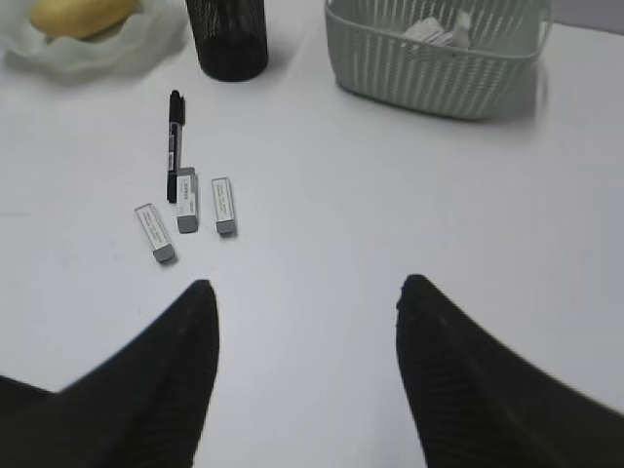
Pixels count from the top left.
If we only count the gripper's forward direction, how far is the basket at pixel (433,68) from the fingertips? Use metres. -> It's 0.345 m.
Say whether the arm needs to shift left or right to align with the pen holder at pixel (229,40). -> Going by the photo, left.
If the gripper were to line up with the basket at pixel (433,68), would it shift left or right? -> Right.
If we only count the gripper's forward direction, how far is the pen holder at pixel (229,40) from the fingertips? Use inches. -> Estimated 15.8 in.
